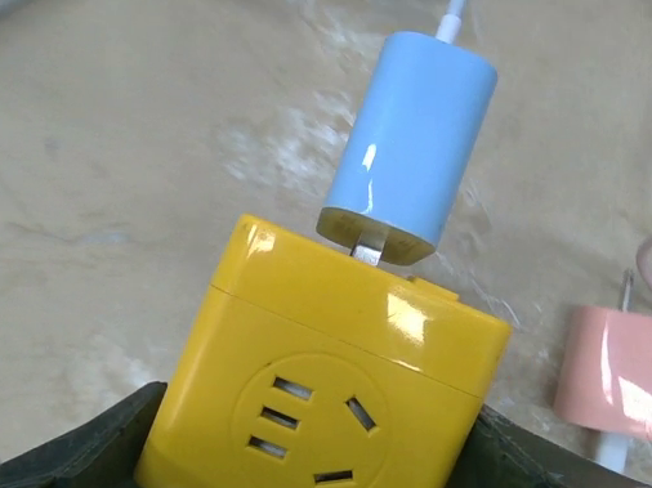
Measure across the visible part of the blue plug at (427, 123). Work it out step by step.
True size ≈ 2.6 cm
Endpoints: (363, 100), (474, 141)
Size in the image = √((474 − 363)² + (141 − 100)²) = 118 px
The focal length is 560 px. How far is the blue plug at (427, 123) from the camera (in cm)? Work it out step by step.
Distance = focal length × true size / size in the image = 560 × 2.6 / 118 = 12.3 cm
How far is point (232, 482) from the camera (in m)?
0.108
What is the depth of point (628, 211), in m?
0.214
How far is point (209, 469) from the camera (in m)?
0.108
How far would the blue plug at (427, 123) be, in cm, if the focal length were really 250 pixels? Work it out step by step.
Distance = focal length × true size / size in the image = 250 × 2.6 / 118 = 5.5 cm
